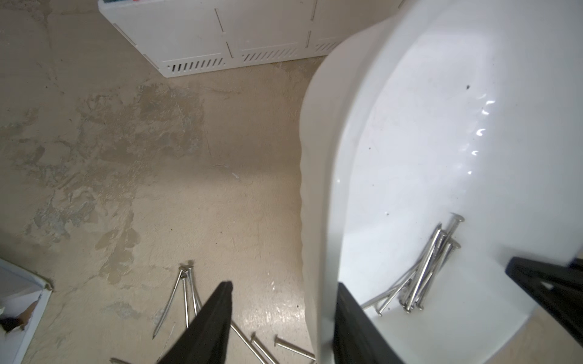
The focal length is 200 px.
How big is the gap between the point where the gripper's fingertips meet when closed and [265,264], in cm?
13.2

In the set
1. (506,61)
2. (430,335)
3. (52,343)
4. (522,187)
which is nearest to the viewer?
(506,61)

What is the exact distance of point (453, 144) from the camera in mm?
153

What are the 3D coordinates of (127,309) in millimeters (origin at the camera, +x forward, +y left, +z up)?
(217, 168, -131)

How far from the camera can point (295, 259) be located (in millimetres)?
221

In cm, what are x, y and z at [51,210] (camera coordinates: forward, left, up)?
(22.3, 25.7, -3.4)

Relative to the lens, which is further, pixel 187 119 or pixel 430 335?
pixel 187 119

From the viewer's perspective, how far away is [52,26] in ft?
0.781

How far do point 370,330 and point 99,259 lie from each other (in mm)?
278

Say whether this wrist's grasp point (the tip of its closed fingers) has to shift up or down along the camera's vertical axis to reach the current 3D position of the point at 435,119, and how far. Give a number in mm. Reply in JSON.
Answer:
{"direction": "up", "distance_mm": 88}

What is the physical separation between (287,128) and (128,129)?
0.180 meters

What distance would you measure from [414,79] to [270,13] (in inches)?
4.96

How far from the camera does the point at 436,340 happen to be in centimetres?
17.2

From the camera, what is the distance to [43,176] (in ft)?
0.740

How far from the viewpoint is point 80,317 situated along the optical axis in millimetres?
216

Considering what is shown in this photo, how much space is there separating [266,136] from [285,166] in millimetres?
37

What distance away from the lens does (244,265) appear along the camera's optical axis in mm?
220

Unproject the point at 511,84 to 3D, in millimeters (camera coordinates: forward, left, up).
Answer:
(125, -140, 53)

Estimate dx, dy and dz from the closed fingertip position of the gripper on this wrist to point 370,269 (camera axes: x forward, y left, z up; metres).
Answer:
(0.085, -0.076, -0.025)

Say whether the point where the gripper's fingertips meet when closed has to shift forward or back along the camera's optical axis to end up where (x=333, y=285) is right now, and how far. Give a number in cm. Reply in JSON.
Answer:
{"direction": "back", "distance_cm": 2.3}

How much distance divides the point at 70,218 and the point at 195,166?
14.7 centimetres

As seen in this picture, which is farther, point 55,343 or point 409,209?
point 55,343

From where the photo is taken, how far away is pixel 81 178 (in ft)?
0.742

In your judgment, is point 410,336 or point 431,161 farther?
point 410,336

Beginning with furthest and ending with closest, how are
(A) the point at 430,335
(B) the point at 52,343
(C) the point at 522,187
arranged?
(B) the point at 52,343 → (A) the point at 430,335 → (C) the point at 522,187

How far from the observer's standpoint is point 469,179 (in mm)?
164

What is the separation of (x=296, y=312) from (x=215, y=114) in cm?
22.2
